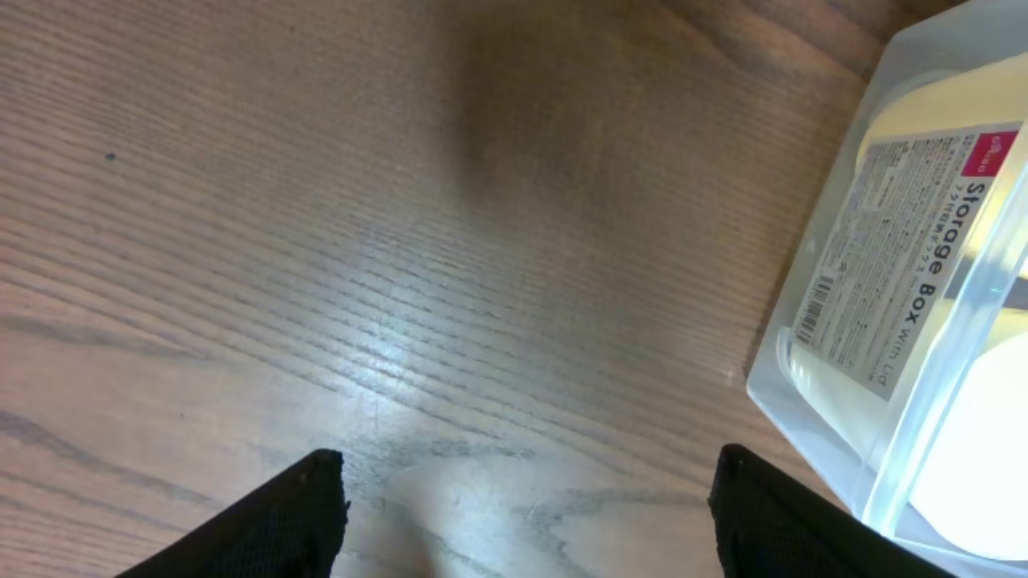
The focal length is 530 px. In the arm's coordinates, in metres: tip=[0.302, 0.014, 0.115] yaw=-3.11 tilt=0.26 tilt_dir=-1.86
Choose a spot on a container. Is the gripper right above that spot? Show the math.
Container: at (887, 382)
Going straight down, the gripper lands at: (492, 309)
Error right in the image ≈ 0.109 m
Error up in the image ≈ -0.002 m
Image right, in the arm's axes = (cos(yaw), sin(yaw)) = (cos(-3.11), sin(-3.11)) = (-1.000, -0.032)
Image up, in the arm's axes = (-sin(yaw), cos(yaw)) = (0.032, -1.000)
Move = error right · image right + error up · image up = 0.109 · (-1.000, -0.032) + (-0.002) · (0.032, -1.000) = (-0.109, -0.001) m
Target = tip + move = (0.302, 0.014) + (-0.109, -0.001) = (0.193, 0.013) m
Length of the move = √((-0.109)² + (-0.001)²) = 0.109 m
Lined up (within 0.02 m)? 0.109 ≥ 0.02, so no
